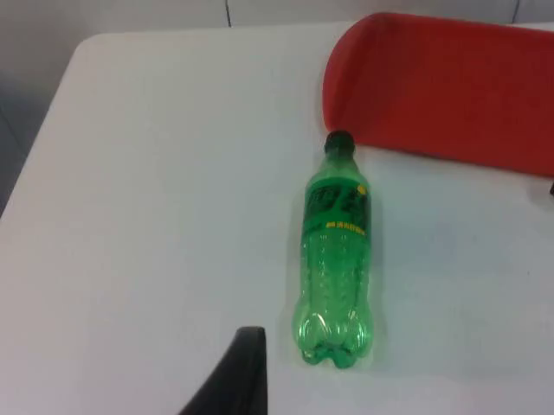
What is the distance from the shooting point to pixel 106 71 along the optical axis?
694mm

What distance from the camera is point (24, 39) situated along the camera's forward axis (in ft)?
2.48

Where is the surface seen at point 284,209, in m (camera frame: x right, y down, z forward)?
(0.004, -0.007, 0.523)

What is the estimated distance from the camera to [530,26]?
2.354ft

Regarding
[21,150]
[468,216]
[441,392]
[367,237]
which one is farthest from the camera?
[21,150]

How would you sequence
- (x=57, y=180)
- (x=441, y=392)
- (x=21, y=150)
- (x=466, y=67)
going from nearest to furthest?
(x=441, y=392) → (x=57, y=180) → (x=466, y=67) → (x=21, y=150)

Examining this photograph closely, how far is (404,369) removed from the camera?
1.350 ft

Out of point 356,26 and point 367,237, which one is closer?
point 367,237

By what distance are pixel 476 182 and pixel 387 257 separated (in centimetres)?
13.2

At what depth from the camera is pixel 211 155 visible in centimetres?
57.9

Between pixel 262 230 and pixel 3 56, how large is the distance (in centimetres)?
52.8

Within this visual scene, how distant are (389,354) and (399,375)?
0.02 metres

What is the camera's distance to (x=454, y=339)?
0.43m

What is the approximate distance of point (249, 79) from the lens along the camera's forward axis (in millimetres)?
666

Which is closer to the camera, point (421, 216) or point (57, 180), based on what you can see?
point (421, 216)

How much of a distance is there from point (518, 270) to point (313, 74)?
343 mm

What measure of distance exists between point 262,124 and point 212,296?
0.23 metres

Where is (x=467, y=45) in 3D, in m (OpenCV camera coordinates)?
(0.237, -0.217, 0.676)

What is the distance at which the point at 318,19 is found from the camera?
739 millimetres

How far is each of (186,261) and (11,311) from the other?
0.15m

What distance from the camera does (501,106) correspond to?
599mm

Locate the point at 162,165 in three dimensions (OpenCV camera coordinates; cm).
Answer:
(-12.7, -5.5, 57.2)

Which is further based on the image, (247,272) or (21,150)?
(21,150)
